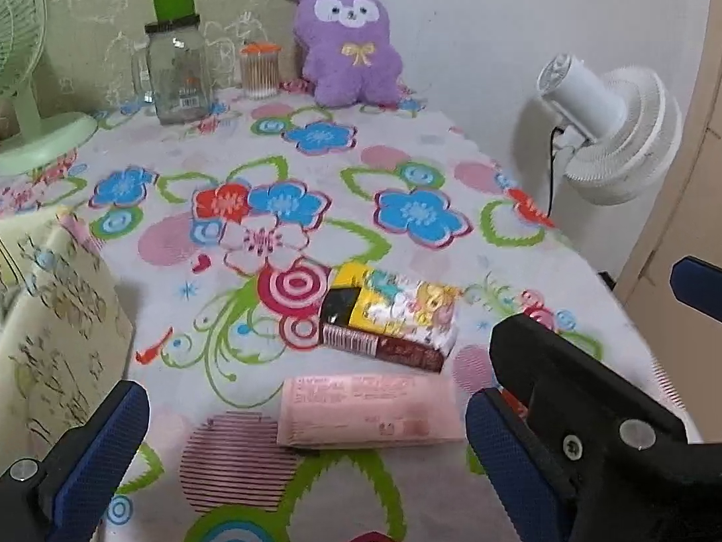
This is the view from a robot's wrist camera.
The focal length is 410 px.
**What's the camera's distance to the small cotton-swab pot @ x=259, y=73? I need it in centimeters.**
approx. 52.5 centimeters

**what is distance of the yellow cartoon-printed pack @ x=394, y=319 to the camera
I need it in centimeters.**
approx. 21.6 centimeters

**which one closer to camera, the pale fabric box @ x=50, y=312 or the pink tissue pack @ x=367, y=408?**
the pale fabric box

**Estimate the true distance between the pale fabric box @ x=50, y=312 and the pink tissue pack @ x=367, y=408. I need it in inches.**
approx. 5.9 inches

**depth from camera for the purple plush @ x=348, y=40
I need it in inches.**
approx. 18.5 inches

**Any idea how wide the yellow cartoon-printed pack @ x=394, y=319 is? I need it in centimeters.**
approx. 4.8 centimeters

